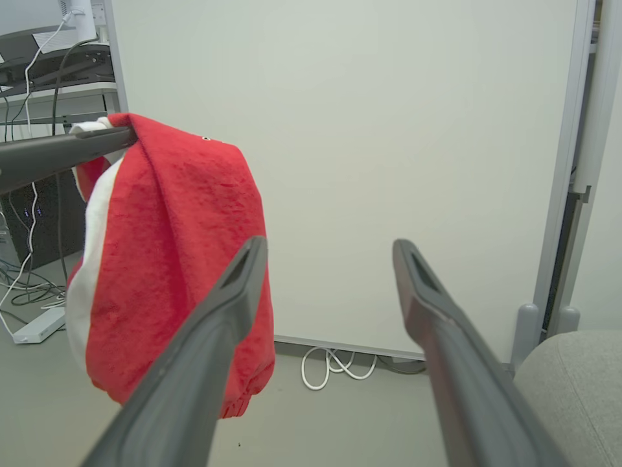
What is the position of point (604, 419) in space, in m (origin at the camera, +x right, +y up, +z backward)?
(0.291, -0.185, -0.282)

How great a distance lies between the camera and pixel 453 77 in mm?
573

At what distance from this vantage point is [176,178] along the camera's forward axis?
18.2cm

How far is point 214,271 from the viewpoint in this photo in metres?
0.190

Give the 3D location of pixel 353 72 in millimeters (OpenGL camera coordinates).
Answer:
(84, 321, -626)

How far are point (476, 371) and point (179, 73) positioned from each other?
0.856 meters

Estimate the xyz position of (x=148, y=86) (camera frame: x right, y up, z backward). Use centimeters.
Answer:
(-39.2, 35.3, -77.8)

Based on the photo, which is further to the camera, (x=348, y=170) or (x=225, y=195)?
(x=348, y=170)

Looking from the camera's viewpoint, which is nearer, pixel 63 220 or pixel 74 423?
pixel 74 423

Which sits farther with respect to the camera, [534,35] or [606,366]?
[534,35]

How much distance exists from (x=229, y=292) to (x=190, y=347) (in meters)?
0.019

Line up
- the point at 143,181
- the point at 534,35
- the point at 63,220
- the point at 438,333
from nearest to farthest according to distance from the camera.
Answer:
the point at 438,333, the point at 143,181, the point at 534,35, the point at 63,220

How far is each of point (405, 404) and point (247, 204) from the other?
72.8 cm

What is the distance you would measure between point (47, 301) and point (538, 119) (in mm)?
1753

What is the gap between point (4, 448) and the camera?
694mm

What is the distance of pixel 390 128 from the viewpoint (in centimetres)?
63.7

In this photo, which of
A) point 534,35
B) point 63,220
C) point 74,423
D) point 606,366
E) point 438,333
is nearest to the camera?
point 438,333

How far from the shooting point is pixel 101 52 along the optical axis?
928 mm

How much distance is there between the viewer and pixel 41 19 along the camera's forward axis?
990 mm

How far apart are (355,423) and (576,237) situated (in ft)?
2.003

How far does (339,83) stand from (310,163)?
0.177 m

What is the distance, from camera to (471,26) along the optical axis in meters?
0.539

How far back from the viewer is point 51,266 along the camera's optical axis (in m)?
1.726
